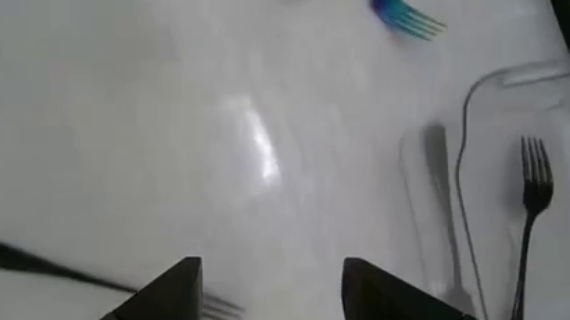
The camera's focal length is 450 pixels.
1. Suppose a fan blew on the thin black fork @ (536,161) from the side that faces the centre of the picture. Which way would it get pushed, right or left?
right
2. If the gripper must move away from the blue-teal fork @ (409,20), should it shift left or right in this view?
left
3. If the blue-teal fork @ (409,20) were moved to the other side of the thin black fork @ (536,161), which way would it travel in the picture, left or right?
right
